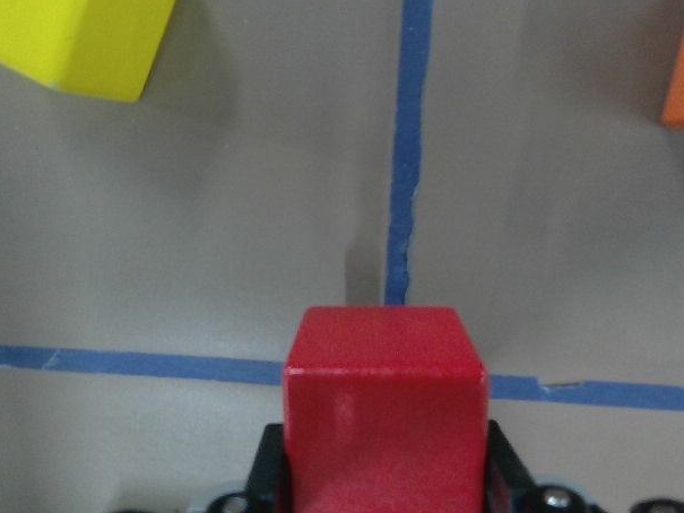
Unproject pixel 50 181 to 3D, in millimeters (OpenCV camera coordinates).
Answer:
(-111, -29, 200)

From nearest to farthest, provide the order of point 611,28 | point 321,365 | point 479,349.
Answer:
point 321,365, point 611,28, point 479,349

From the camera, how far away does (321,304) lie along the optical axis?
201 millimetres

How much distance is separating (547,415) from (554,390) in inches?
0.41

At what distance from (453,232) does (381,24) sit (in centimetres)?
7.6

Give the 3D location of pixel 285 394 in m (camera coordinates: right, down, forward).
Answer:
(-0.014, 0.034, 0.130)

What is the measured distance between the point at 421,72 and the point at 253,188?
0.07 m

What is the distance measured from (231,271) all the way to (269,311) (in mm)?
21

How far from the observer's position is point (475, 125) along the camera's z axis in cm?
18.2

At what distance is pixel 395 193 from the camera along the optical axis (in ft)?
0.62

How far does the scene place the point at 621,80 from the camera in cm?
17.5

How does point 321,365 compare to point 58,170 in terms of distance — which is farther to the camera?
point 58,170

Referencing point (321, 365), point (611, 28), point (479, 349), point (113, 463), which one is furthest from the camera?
point (113, 463)

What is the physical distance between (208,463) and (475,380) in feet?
0.46

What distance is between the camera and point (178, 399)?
215mm

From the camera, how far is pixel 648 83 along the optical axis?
0.17m

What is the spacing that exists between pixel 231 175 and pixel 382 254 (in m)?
0.06

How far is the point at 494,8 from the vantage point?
0.17 metres

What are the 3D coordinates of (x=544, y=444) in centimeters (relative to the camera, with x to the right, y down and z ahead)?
(7.9, 7.3, 20.4)

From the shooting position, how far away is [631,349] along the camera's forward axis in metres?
0.19

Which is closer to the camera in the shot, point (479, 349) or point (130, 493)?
point (479, 349)

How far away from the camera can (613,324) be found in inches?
7.55

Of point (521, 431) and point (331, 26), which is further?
point (521, 431)
